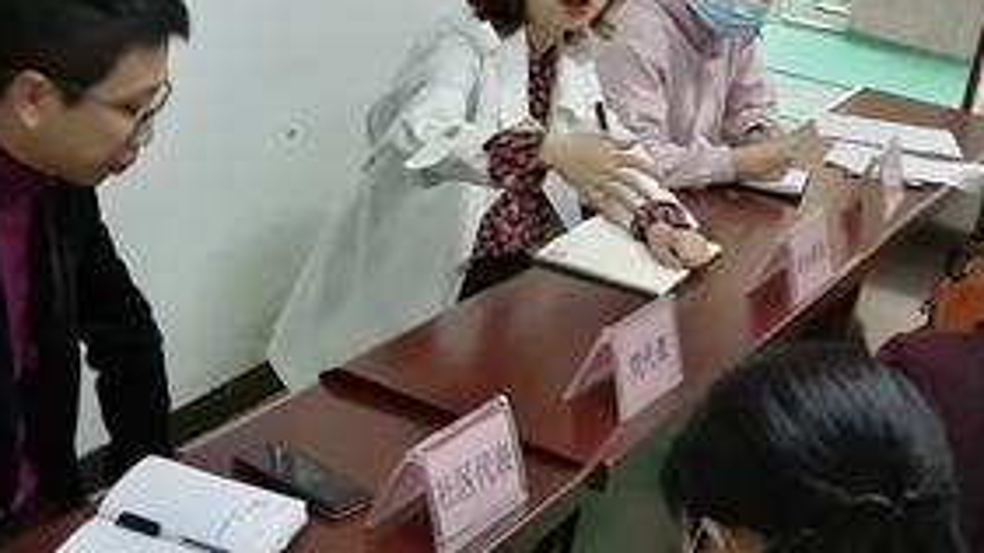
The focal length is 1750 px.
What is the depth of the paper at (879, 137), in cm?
392.6
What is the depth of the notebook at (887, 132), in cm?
392.6
